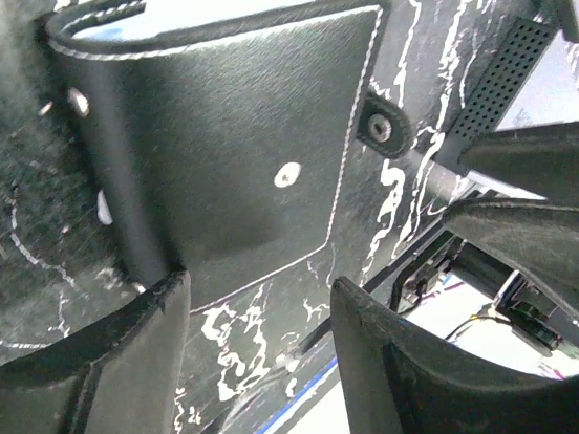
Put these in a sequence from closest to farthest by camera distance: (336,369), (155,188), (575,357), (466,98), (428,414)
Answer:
(428,414)
(155,188)
(466,98)
(575,357)
(336,369)

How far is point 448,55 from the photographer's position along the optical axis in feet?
0.811

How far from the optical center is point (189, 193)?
0.408 ft

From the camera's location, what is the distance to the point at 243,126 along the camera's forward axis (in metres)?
0.118

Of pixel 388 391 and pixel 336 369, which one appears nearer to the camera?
pixel 388 391

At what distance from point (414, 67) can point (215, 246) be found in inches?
5.74

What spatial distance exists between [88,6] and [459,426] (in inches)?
4.40

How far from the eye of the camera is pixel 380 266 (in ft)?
1.173

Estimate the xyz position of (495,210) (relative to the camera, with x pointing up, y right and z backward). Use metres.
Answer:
(0.002, 0.057, -0.128)

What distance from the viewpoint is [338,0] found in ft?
0.364

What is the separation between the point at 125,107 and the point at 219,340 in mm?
166

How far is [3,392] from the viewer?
0.042m

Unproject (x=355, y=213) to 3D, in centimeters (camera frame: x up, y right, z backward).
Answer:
(0.2, 3.9, -27.3)

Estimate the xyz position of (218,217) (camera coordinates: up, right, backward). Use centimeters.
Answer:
(0.0, -2.2, -13.7)

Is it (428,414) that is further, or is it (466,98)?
(466,98)

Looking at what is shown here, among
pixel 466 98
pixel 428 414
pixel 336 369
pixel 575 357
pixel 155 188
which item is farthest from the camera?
pixel 336 369

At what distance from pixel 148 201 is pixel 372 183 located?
172 mm

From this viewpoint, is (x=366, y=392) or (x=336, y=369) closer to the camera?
(x=366, y=392)

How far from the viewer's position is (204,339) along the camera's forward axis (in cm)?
22.7

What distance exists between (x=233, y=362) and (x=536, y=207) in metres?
0.193

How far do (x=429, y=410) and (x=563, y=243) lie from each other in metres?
0.084

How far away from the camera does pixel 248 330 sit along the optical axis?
0.255m

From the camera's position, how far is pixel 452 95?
11.02 inches
